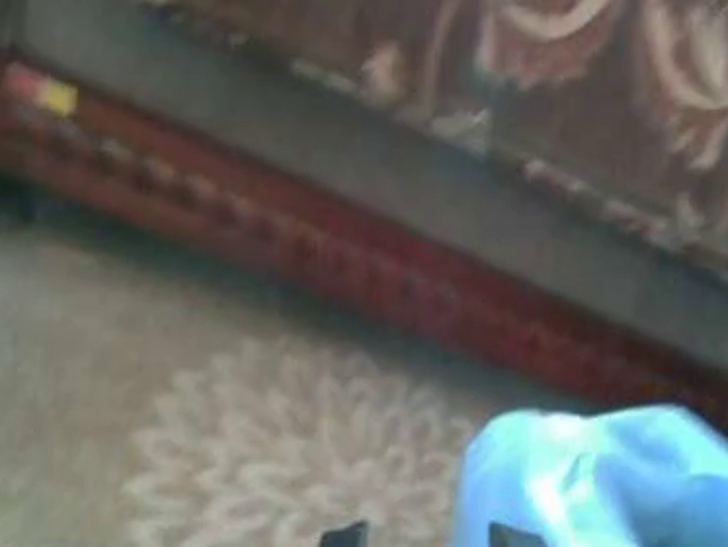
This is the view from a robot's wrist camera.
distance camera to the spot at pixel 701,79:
58 cm
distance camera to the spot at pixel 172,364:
66 cm
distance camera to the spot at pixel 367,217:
69 cm
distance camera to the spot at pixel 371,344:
82 cm
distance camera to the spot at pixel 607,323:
75 cm
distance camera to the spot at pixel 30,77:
61 cm
